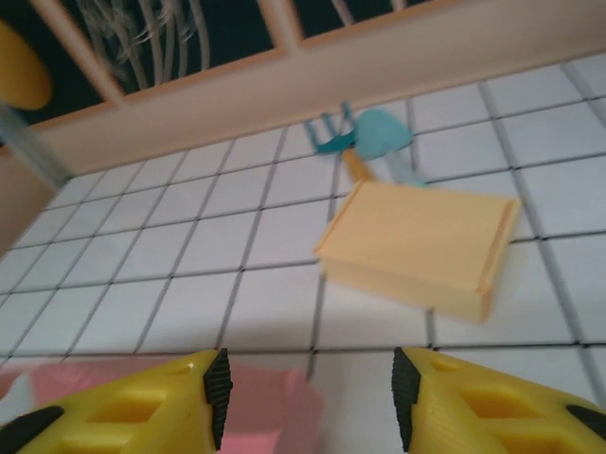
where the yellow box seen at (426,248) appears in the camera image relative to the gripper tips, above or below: above
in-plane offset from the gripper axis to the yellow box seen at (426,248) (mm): right 100, then down 78
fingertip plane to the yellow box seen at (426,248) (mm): 203
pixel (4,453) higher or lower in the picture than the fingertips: lower
